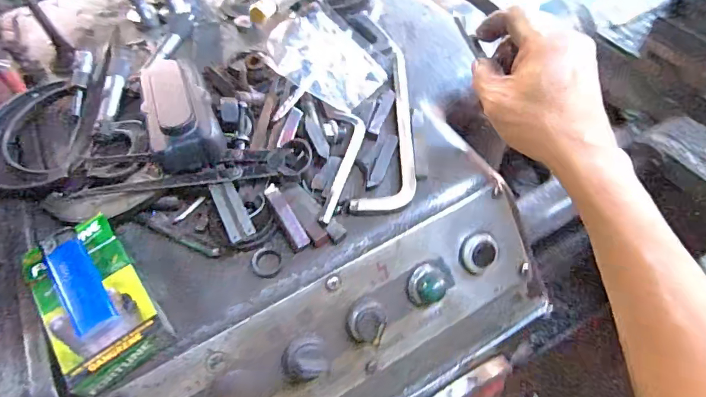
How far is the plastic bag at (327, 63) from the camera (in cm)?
38.8
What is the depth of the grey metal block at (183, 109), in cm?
32.3
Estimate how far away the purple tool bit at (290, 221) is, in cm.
30.7
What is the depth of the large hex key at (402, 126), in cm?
36.2
